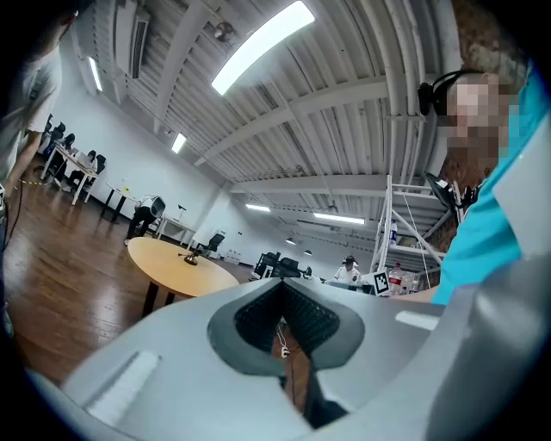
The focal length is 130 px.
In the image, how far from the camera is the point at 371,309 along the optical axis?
0.181ft
